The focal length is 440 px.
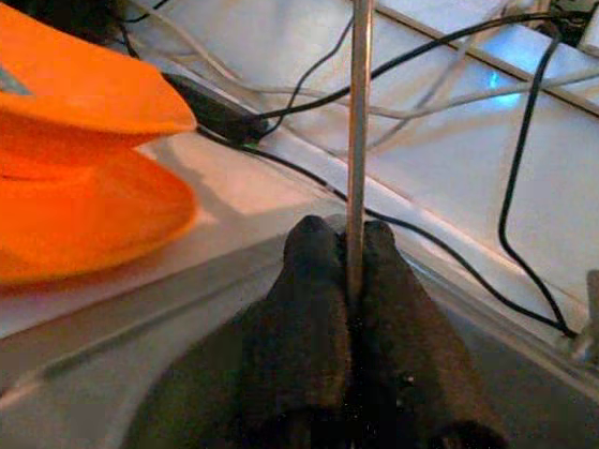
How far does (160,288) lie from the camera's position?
0.698 ft

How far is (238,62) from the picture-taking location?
551mm

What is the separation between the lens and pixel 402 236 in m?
0.48

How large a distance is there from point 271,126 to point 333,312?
0.47 metres

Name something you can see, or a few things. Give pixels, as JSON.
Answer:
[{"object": "thin metal rod", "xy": [361, 99]}]

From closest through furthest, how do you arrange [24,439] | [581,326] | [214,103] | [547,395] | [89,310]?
[24,439], [89,310], [547,395], [581,326], [214,103]

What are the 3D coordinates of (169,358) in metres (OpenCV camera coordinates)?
(-0.053, 0.055, 0.180)

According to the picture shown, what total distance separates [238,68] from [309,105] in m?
0.16

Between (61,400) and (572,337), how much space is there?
17.58 inches

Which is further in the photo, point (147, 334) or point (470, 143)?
point (470, 143)

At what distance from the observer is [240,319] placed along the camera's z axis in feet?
0.78

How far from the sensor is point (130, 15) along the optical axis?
59.4cm

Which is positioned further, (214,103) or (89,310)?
(214,103)

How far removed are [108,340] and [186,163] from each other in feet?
0.79

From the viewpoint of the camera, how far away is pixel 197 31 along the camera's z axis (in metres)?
0.57

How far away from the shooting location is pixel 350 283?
74 millimetres

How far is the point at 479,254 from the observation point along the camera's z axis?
456 millimetres

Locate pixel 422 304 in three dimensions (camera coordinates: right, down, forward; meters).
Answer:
(0.019, 0.012, 0.067)
